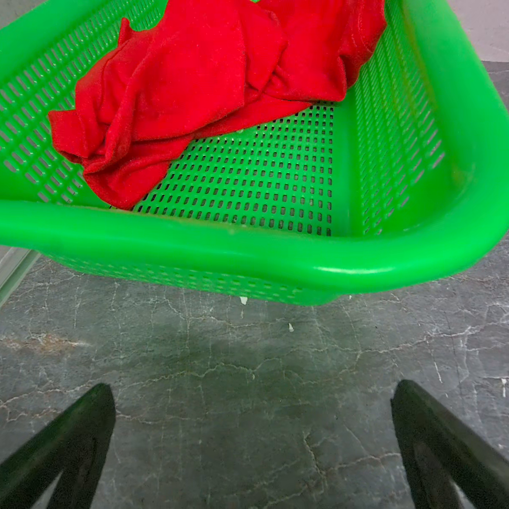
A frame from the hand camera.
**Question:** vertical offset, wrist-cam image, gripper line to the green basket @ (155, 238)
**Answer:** Up by 52 mm

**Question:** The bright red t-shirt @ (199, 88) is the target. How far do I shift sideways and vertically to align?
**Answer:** Left by 38 mm and up by 91 mm

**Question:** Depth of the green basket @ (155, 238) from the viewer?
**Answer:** 83 mm

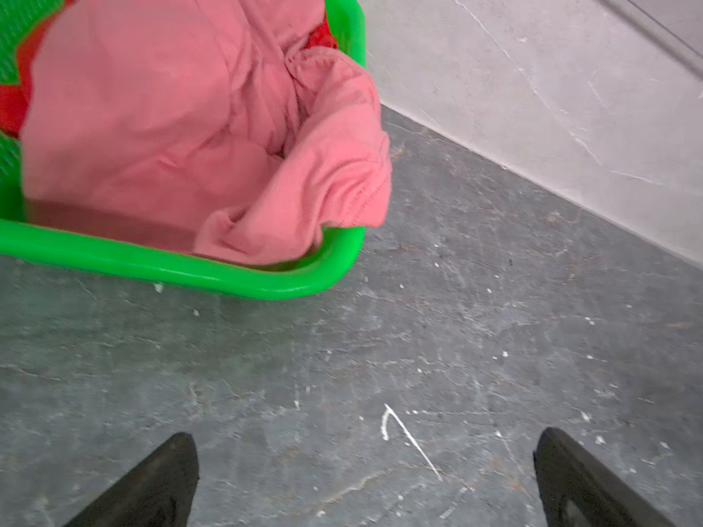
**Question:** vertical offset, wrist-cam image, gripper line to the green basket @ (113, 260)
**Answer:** Up by 11 mm

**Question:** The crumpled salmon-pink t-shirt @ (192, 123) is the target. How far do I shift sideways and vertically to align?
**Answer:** Left by 136 mm and up by 55 mm

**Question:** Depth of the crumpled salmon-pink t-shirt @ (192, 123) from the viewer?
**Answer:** 277 mm

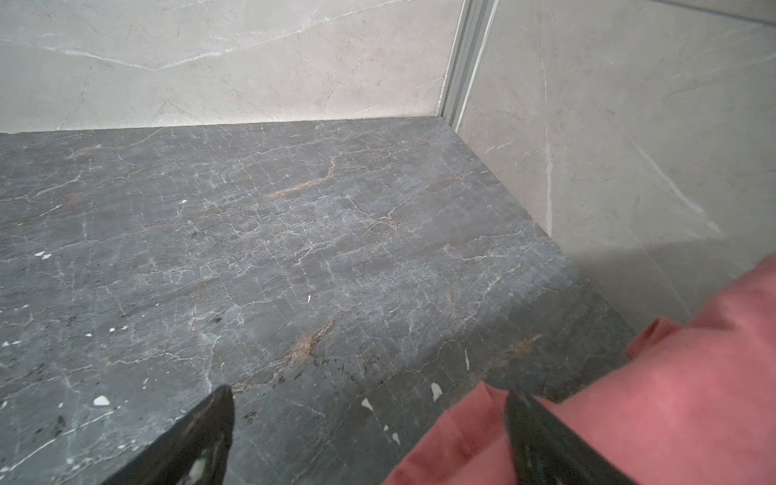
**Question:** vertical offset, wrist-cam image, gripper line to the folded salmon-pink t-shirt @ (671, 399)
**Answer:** Down by 2 mm

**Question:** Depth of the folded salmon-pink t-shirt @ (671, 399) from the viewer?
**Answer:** 97 mm

